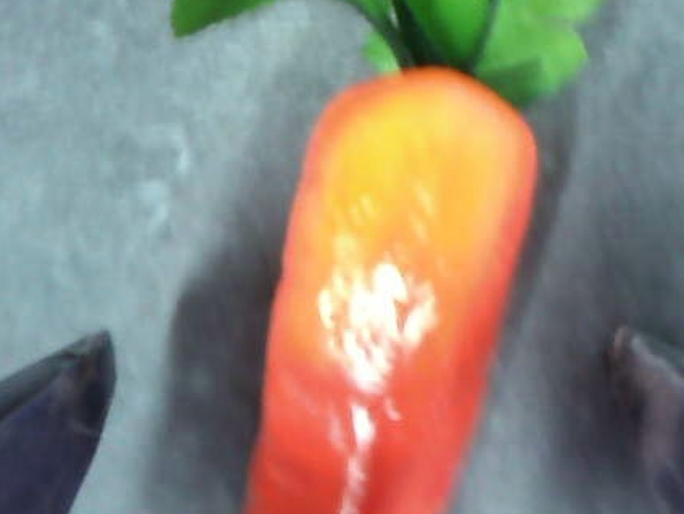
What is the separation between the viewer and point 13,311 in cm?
15.9

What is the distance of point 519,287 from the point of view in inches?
5.62

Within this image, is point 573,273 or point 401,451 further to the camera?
point 573,273

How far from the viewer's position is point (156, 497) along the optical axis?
148 mm

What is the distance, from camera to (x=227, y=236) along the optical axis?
15.4 cm

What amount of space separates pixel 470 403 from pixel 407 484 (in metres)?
0.016

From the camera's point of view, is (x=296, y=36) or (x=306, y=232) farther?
(x=296, y=36)

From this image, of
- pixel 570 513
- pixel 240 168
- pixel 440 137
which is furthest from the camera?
pixel 240 168

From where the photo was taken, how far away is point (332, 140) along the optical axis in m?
0.117

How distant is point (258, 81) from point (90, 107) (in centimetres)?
3.9

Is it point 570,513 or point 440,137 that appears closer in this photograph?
point 440,137

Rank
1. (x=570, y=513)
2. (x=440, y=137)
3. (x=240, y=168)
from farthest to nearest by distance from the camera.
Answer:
(x=240, y=168) → (x=570, y=513) → (x=440, y=137)

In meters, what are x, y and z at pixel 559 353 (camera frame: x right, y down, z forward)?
(0.042, 0.019, 0.140)

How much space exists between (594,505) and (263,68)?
0.110 metres

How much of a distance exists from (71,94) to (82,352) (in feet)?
0.233

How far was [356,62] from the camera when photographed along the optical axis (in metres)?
0.156

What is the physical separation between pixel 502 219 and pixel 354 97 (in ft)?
0.104

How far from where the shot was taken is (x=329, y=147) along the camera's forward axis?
0.383 ft

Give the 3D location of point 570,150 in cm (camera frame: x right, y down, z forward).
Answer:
(4.7, -2.2, 14.5)

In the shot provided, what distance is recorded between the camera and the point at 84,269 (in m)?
0.158

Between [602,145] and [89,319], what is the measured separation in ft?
0.368

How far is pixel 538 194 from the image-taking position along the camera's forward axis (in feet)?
0.476

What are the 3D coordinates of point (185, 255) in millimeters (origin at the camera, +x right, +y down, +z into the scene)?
(-33, 0, 155)
